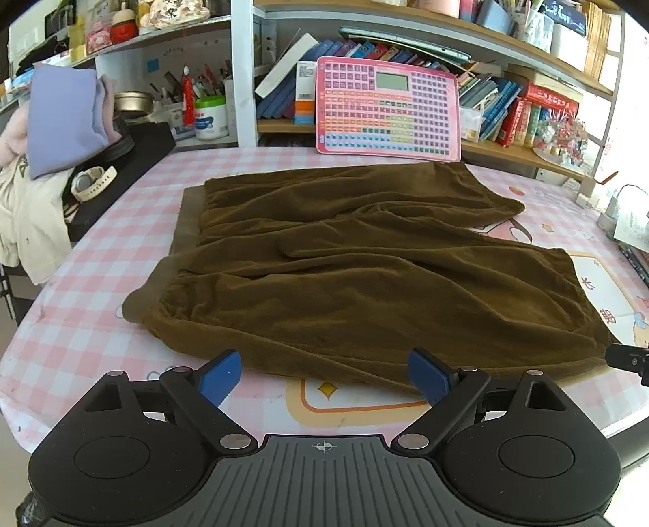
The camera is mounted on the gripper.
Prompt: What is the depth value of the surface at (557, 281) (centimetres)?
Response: approx. 29.4 centimetres

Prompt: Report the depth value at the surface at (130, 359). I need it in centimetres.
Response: approx. 21.8 centimetres

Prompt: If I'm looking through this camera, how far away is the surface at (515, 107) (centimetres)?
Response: approx. 56.3 centimetres

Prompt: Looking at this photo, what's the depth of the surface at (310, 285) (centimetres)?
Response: approx. 25.3 centimetres

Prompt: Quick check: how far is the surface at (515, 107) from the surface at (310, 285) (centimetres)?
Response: approx. 73.0 centimetres

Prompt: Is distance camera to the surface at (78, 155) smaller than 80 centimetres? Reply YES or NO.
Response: YES

